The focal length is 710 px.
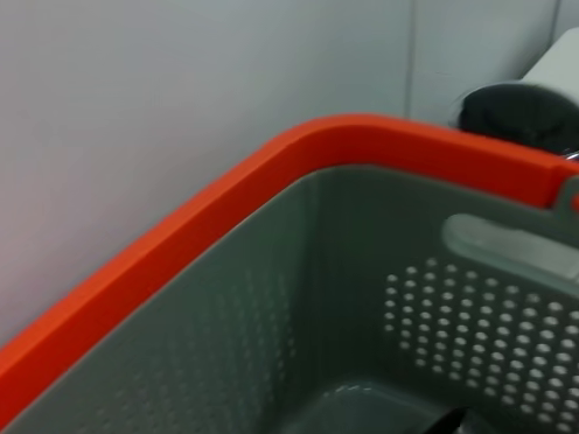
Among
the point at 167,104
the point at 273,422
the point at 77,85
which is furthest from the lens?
the point at 273,422

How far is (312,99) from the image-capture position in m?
0.399

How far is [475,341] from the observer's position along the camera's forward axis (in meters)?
0.374

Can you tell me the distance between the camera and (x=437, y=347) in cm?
39.2

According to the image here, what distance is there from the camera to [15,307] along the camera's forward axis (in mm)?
280

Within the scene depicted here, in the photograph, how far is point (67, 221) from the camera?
0.931 ft

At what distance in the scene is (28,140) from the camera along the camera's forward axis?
254 millimetres

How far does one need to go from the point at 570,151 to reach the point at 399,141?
0.158 metres

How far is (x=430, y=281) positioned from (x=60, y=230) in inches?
7.26

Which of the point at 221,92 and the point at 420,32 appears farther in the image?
the point at 420,32

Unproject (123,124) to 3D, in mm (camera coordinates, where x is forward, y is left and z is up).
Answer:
(289, 68, 38)

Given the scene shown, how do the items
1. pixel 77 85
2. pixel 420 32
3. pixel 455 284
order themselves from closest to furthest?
pixel 77 85 → pixel 455 284 → pixel 420 32

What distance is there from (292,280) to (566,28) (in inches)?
22.09

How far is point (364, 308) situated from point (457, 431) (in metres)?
0.078

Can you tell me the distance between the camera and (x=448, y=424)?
0.376 metres

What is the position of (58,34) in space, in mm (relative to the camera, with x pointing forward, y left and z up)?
(247, 80, 63)

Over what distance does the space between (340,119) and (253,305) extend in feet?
0.324

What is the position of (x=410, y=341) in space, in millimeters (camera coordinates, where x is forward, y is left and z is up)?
(399, -67, -69)

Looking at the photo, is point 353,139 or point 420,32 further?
point 420,32

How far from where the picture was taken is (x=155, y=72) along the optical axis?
29.3cm

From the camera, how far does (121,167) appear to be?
297 mm

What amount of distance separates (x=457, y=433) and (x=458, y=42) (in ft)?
0.999

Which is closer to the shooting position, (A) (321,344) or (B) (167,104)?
(B) (167,104)
